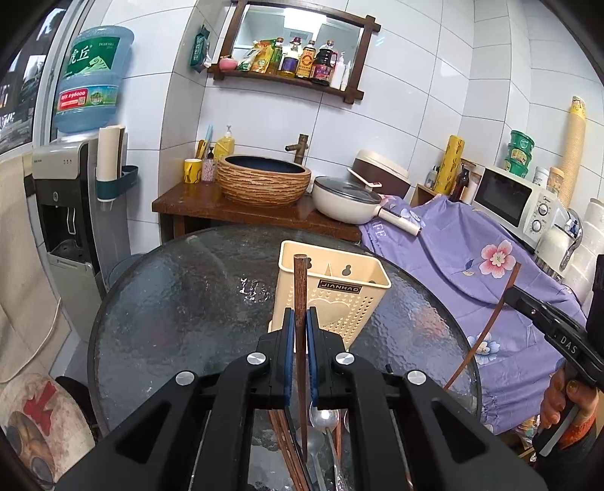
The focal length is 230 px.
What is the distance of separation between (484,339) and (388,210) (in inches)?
23.78

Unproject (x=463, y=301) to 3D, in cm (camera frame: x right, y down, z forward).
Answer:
(58.3, 16.9, 67.7)

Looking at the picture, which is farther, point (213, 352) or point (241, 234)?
point (241, 234)

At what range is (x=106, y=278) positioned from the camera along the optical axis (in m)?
0.653

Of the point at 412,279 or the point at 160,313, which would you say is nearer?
the point at 160,313

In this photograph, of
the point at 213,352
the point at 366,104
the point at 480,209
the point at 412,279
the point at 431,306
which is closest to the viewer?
the point at 213,352

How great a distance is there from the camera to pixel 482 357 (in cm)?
53.4

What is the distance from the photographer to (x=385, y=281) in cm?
28.8

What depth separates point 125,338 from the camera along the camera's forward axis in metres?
0.266

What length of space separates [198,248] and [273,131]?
31.29 inches

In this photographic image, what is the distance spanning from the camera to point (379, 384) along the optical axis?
6.3 cm

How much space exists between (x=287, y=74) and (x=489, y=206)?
1.115m

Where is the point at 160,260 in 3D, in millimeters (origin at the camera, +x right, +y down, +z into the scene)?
(-316, 15, 450)

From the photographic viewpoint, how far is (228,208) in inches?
30.37

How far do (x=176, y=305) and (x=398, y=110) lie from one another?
1.336 m

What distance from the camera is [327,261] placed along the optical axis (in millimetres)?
332

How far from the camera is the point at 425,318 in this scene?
0.482 m
